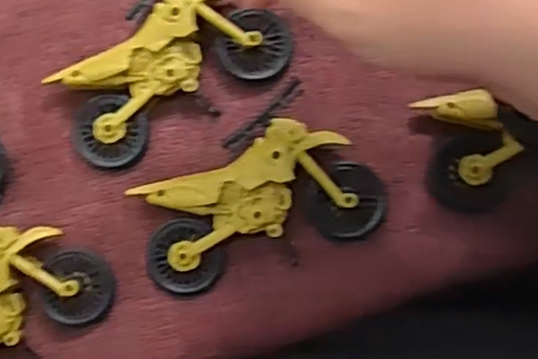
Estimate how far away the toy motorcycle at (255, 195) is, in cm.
34.2
